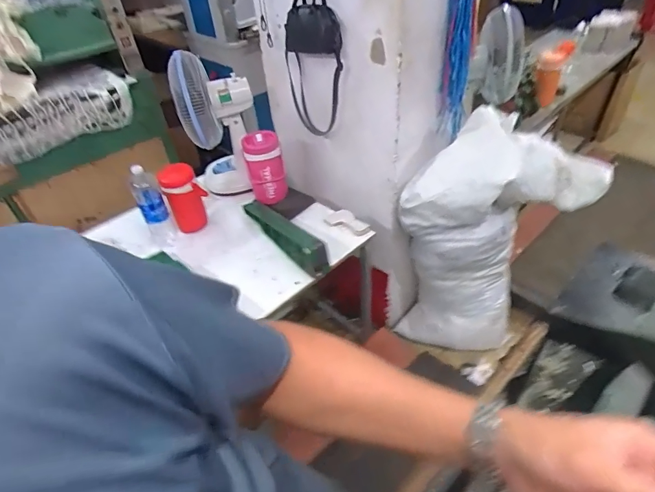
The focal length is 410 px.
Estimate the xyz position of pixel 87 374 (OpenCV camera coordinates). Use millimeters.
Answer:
(-103, 55, 179)

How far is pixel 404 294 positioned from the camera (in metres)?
1.909

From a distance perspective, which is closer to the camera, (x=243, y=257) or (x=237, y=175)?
(x=243, y=257)

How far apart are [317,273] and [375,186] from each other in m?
0.523

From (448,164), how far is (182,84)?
1.019m

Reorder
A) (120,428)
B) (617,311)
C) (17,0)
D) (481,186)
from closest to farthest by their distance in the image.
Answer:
(120,428), (617,311), (481,186), (17,0)

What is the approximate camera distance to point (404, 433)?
0.353m

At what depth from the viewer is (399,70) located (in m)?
1.227

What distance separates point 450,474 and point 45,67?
2.395 m

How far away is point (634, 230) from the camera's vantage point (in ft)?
6.639

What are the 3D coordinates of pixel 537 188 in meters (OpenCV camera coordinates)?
(0.649, -0.177, 1.281)

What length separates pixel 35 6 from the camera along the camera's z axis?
2109mm

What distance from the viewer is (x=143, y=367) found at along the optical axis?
200 millimetres

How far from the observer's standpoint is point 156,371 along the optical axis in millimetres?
206

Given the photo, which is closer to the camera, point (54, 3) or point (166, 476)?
point (166, 476)

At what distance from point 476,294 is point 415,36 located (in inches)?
40.83

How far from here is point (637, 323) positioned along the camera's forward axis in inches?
30.04

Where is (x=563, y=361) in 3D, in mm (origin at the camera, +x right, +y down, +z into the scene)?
(407, 199, 716)

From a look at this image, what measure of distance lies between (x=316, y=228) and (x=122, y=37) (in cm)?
171.3

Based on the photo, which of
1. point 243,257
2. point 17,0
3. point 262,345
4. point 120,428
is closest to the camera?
point 120,428

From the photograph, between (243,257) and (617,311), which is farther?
(243,257)

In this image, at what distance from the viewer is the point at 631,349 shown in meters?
0.688

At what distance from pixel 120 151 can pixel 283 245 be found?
167.9 centimetres
